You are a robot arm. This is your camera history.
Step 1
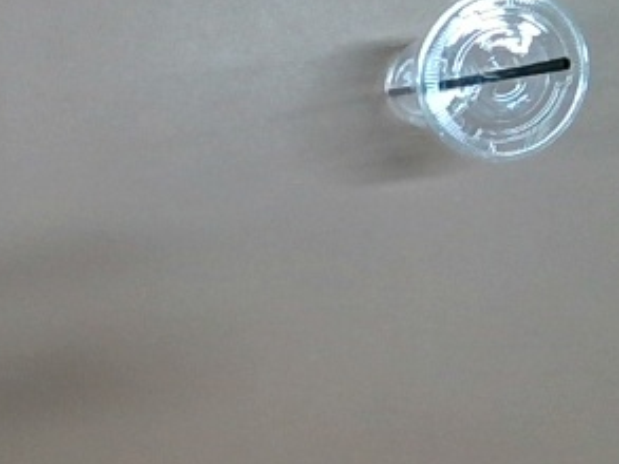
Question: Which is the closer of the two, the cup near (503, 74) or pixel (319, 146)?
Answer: the cup near (503, 74)

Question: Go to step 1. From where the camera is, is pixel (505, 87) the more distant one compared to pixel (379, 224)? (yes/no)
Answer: no

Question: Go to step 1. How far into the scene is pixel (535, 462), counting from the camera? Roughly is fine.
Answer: roughly 68 cm

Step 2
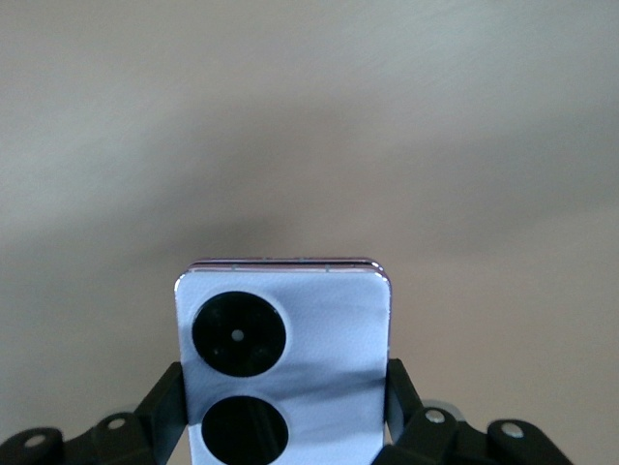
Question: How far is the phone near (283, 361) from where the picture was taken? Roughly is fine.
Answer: roughly 13 cm

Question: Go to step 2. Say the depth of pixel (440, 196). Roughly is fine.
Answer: roughly 27 cm

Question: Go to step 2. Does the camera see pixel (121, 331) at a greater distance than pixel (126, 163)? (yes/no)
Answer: yes

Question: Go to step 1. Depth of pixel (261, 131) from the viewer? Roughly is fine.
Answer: roughly 61 cm

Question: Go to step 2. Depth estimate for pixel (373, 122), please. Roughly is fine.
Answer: roughly 26 cm

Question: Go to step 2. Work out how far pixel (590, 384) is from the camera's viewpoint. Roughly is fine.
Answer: roughly 33 cm

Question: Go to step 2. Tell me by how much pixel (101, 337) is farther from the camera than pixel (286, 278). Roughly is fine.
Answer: roughly 22 cm

